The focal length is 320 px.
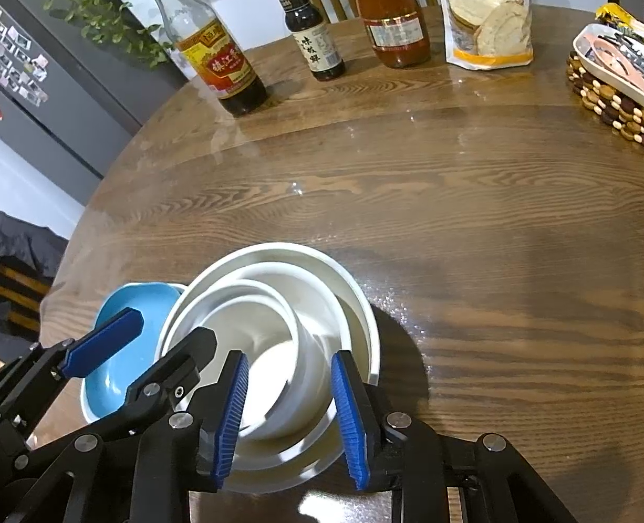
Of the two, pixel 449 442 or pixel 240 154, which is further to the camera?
pixel 240 154

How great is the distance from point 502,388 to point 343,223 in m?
0.17

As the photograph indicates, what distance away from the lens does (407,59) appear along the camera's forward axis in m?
0.32

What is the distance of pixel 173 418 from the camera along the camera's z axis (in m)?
0.07

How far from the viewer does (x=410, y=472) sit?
0.199 ft

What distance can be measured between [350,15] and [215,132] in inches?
37.20

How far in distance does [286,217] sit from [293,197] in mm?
23

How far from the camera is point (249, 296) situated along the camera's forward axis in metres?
0.17

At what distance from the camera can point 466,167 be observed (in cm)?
23.8

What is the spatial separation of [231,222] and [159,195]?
6.36 inches

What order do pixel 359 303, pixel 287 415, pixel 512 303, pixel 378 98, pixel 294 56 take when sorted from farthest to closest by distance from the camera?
pixel 294 56
pixel 378 98
pixel 512 303
pixel 359 303
pixel 287 415

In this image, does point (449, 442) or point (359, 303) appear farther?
point (359, 303)

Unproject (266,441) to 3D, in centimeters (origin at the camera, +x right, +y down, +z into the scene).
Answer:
(-2.6, 8.8, 13.9)

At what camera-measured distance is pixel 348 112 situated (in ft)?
1.06

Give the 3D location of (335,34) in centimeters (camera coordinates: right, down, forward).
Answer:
(3.2, -37.8, 44.4)

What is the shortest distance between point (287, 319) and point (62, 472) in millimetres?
113

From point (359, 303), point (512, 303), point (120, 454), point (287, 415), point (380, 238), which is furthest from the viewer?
point (380, 238)

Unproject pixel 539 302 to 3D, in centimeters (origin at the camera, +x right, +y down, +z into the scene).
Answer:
(14.0, 2.4, 17.2)

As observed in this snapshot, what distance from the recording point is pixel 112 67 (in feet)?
2.98

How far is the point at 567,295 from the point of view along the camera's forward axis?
166mm

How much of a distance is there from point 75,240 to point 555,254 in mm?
650

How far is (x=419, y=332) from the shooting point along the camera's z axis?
0.19m

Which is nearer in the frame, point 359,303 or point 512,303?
point 359,303
